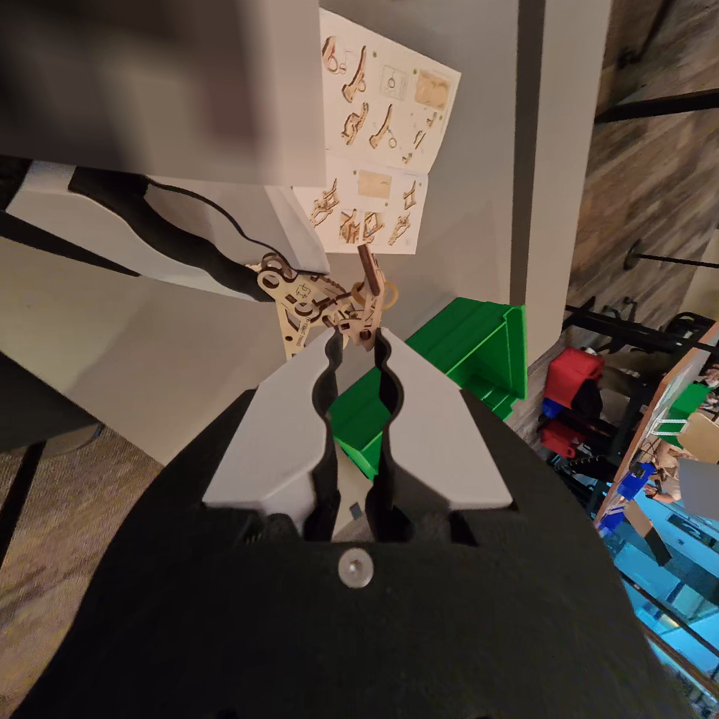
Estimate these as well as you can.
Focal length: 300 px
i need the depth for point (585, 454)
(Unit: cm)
Depth: 305.2 cm.

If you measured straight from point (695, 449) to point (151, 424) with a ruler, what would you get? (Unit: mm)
Just about 2964 mm.

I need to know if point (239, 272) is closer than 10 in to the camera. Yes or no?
Yes

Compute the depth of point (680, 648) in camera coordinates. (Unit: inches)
Maybe 170.7 in.

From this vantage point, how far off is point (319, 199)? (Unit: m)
0.292 m, roughly.

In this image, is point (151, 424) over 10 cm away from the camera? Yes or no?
Yes

